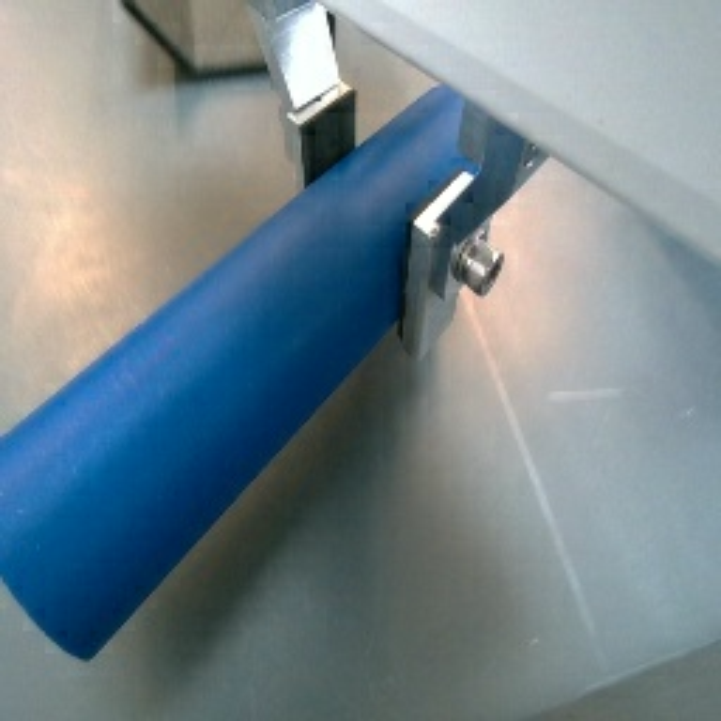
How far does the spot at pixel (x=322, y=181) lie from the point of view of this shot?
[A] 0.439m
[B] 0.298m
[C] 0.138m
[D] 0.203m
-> [C] 0.138m
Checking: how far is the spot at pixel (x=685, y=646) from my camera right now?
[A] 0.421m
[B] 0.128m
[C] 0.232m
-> [B] 0.128m
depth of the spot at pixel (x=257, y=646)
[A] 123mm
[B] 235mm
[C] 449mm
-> [A] 123mm
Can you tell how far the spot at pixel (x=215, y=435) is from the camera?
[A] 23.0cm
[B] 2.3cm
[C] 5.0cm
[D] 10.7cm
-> [D] 10.7cm
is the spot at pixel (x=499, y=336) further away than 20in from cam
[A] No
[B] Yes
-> [A] No
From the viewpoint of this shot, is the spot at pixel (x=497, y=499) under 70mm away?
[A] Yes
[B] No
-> [B] No
